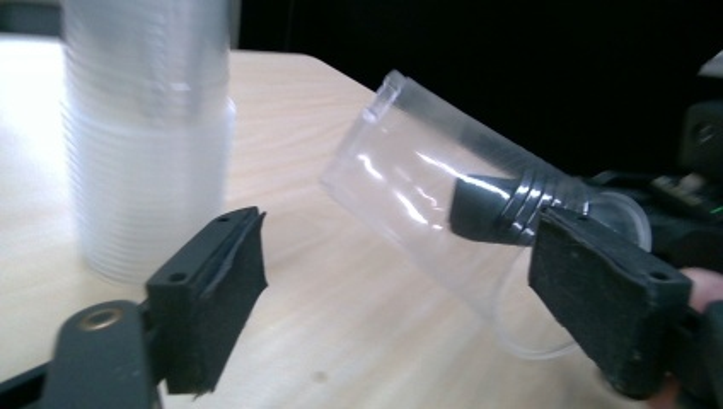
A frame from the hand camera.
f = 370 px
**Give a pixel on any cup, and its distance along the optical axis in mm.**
<427, 186>, 165 mm

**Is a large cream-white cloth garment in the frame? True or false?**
false

